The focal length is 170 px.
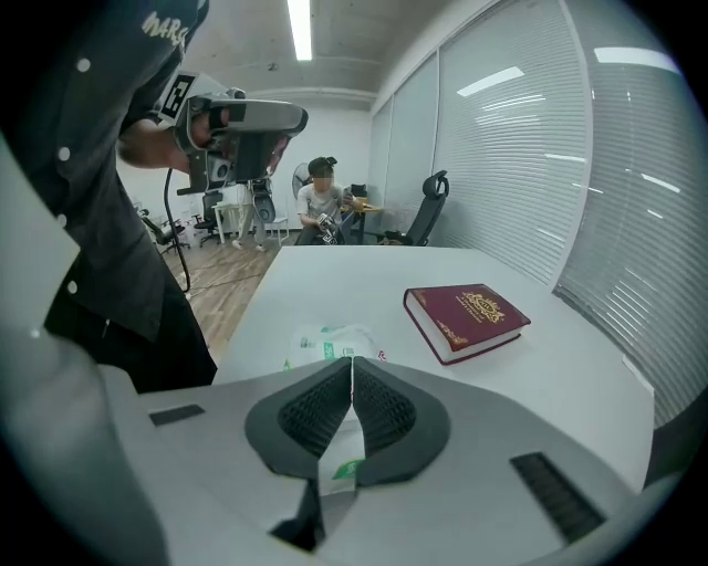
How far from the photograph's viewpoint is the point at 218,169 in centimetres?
14.5

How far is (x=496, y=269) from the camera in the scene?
57.2cm

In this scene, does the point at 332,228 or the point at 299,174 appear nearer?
the point at 332,228

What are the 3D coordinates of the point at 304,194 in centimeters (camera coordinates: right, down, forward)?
(-44.8, -74.9, 138.5)

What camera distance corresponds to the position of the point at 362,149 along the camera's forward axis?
287.1 cm

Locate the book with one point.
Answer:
(466,317)

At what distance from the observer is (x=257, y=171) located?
182mm

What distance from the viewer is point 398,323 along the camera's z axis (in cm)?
29.4

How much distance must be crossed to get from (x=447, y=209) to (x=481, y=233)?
1.190 feet

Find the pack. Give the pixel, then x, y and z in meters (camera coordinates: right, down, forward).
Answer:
(322,343), at (-0.040, 0.083, 0.198)

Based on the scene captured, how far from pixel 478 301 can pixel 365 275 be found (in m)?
0.27

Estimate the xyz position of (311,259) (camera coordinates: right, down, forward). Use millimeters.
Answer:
(-137, -57, 521)

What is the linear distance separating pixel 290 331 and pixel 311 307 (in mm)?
68

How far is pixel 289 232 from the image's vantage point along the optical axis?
3.41 meters

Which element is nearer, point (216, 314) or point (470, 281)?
point (470, 281)

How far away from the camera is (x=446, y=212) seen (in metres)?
1.06

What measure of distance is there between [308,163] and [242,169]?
3.46 metres

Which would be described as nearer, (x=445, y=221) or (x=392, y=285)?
(x=392, y=285)

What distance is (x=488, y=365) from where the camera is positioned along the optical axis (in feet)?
0.67
